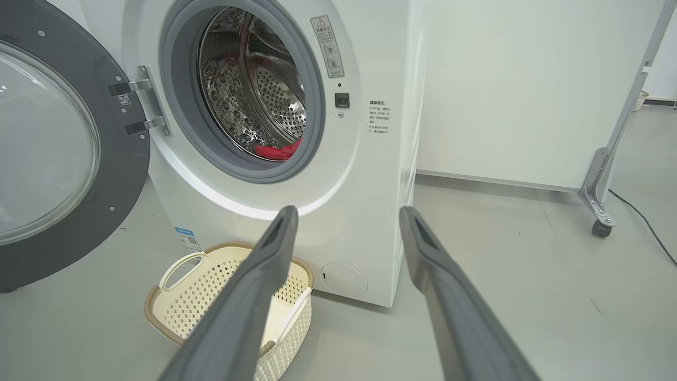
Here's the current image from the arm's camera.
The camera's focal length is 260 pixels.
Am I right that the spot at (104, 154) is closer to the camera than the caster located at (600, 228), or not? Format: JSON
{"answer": true}

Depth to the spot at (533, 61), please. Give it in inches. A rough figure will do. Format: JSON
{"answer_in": 27}

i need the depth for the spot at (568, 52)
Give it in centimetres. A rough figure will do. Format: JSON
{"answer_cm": 65}

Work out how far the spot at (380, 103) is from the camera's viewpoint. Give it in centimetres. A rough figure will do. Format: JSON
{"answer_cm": 35}

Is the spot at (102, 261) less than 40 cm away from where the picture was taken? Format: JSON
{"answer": false}

